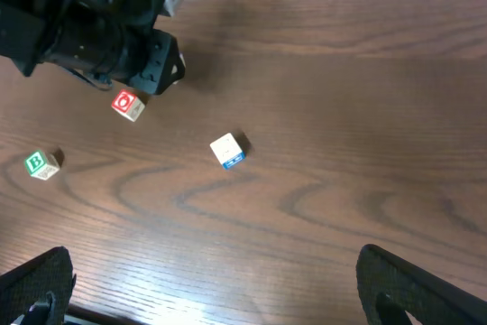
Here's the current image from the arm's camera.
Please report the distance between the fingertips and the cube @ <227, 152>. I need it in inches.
Looks like 10.7 in.
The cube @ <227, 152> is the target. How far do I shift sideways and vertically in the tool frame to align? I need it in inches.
Shift 0.8 in right and 2.7 in down.
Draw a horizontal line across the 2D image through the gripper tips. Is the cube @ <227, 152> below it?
No.
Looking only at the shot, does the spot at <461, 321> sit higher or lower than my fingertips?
The spot at <461, 321> is lower in the shot.
